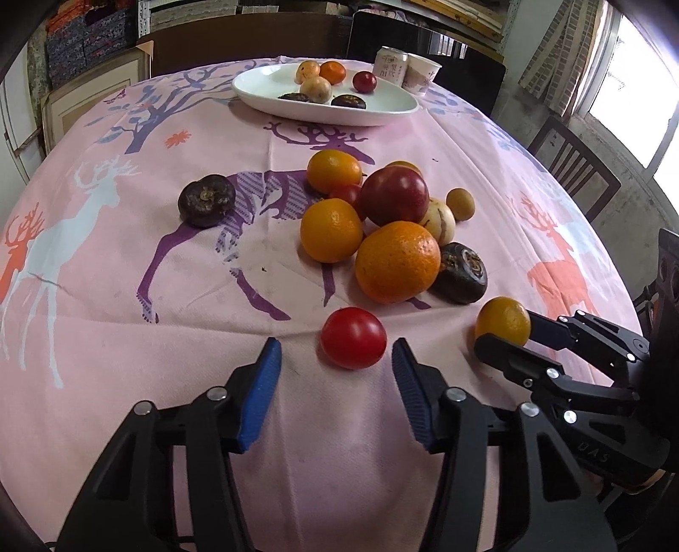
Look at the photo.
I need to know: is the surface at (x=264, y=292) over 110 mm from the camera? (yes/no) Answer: yes
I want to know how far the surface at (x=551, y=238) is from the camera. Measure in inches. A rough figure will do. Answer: about 9 in
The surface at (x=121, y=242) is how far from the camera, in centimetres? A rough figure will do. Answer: about 14 cm
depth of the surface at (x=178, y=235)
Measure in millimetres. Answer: about 152 mm
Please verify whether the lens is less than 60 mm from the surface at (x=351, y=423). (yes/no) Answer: no
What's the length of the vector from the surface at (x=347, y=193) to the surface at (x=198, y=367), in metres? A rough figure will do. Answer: about 0.14 m
